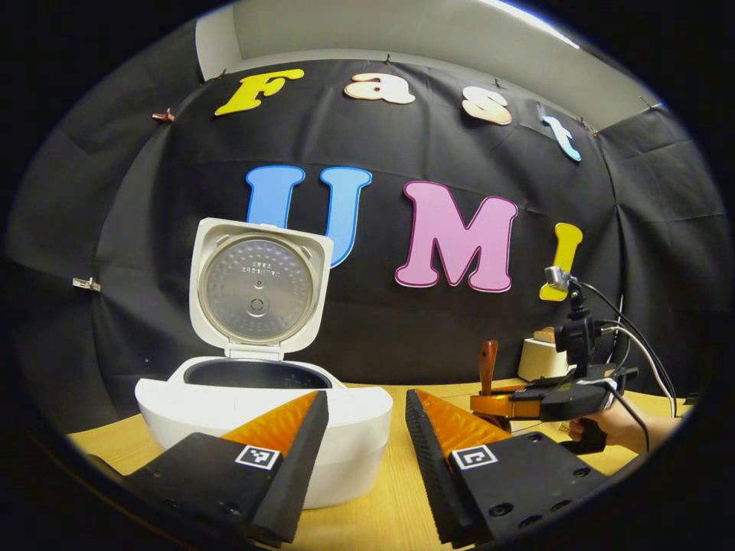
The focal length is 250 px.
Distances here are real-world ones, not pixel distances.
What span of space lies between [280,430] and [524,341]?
81.7cm

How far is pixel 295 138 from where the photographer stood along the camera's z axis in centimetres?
56.6

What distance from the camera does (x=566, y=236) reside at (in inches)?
24.16

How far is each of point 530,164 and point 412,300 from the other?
0.67m

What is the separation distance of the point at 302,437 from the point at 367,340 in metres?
0.55

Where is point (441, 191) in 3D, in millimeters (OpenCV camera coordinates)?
(195, -253, 594)

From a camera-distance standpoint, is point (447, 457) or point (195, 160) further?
point (195, 160)

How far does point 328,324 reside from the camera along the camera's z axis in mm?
608

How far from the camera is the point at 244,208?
0.56m

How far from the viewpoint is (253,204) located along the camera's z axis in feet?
1.83

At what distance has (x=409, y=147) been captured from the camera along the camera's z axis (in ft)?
1.94

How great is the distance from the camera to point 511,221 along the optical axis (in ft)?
2.02

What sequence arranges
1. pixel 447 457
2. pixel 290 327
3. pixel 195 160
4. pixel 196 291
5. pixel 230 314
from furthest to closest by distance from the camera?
pixel 195 160
pixel 290 327
pixel 230 314
pixel 196 291
pixel 447 457

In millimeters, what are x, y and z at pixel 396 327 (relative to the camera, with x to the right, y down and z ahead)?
(75, 153, 625)

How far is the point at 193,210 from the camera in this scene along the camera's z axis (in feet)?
1.78

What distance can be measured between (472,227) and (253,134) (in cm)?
69.9

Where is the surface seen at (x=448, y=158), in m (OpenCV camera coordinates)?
(0.229, -0.381, 0.598)

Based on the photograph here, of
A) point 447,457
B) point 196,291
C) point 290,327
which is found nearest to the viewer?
point 447,457

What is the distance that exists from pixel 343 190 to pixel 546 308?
75.1cm

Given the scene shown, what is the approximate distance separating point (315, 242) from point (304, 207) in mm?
212

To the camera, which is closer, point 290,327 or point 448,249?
point 290,327

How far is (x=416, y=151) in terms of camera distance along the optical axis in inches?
23.28
